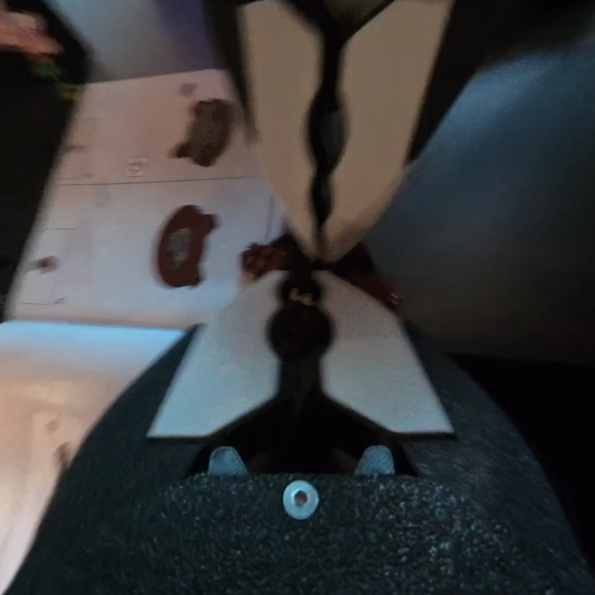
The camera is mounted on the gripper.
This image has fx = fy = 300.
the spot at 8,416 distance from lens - 17.7 cm.
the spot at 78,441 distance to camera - 16.6 cm.
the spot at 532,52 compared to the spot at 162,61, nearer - The spot at 532,52.
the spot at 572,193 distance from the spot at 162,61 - 29.6 cm.
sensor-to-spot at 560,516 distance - 5.0 cm.
